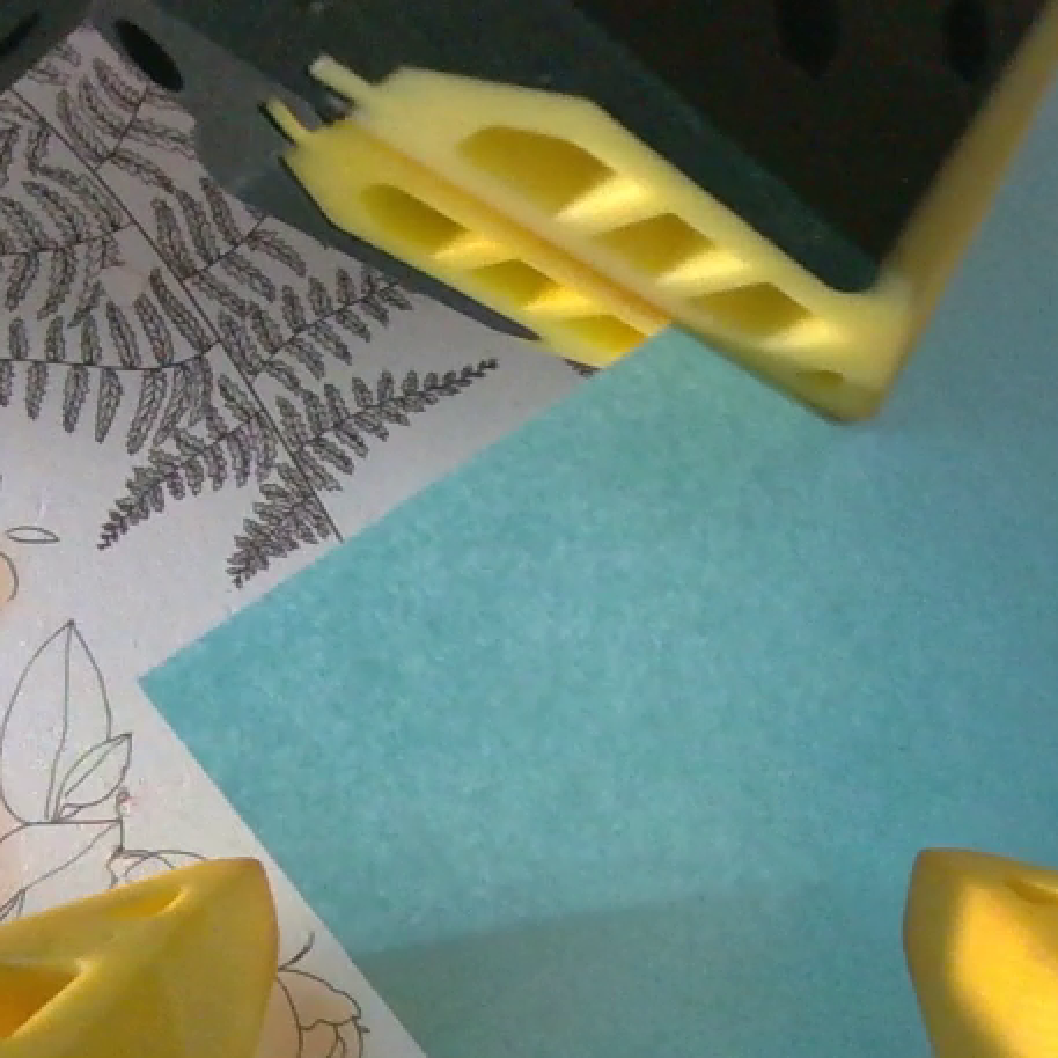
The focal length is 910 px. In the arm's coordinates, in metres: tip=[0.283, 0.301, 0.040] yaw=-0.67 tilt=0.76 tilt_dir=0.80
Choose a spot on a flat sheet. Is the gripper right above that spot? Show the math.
Flat sheet: pixel (714, 672)
Going straight down, the gripper lands at: (590, 898)
Error right in the image ~ 0.014 m
Error up in the image ~ 0.023 m
Image right, in the arm's axes = (cos(yaw), sin(yaw)) = (cos(-0.67), sin(-0.67)) = (0.784, -0.621)
Image up, in the arm's axes = (-sin(yaw), cos(yaw)) = (0.621, 0.784)
Move = error right * image right + error up * image up = 0.014 * (0.784, -0.621) + 0.023 * (0.621, 0.784) = (0.025, 0.009) m
Target = tip + move = (0.283, 0.301) + (0.025, 0.009) = (0.308, 0.310) m
Distance to move = sqrt(0.025**2 + 0.009**2) = 0.027 m
Lined up (within 0.02 m)? 0.027 >= 0.02, so no
